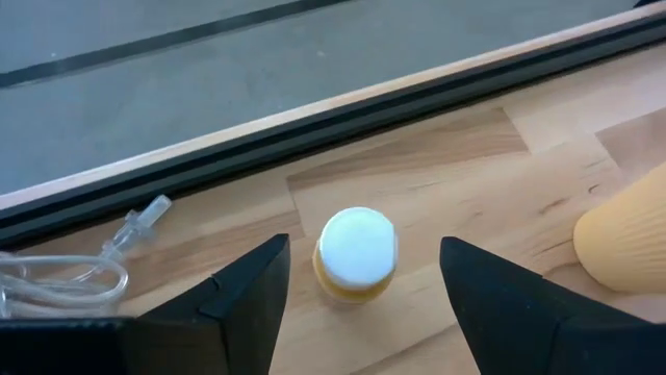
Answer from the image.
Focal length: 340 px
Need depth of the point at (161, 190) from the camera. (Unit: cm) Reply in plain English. The point at (161, 190) is at a depth of 20.7 cm.
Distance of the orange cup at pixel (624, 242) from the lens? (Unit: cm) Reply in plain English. In camera coordinates, the orange cup at pixel (624, 242) has a depth of 17.6 cm.
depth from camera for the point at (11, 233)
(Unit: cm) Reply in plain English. The z-distance from the camera to the point at (11, 233) is 19.1 cm.
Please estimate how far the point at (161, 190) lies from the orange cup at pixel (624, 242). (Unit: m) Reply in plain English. The orange cup at pixel (624, 242) lies at a distance from the point at (161, 190) of about 0.263 m.
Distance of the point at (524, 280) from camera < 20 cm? Yes.
